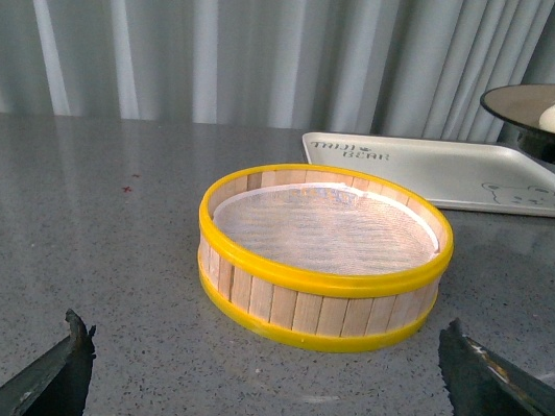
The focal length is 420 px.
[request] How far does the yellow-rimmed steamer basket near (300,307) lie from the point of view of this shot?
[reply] 30.0 cm.
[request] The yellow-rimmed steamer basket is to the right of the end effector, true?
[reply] Yep.
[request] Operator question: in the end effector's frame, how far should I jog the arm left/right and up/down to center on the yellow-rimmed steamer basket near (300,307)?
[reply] Right by 4.6 cm; down by 11.2 cm.
